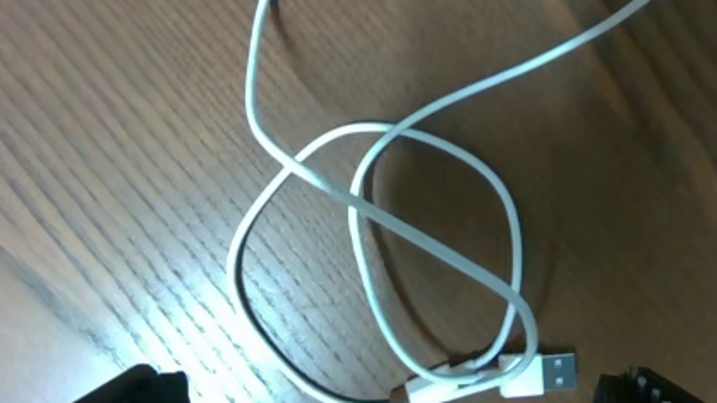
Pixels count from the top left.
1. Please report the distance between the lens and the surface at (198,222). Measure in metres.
0.20
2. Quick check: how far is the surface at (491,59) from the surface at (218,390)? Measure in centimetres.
15
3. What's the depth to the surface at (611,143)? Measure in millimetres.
186
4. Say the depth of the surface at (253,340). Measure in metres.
0.20
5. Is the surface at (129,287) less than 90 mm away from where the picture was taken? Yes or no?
No.
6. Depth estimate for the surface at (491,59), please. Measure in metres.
0.19
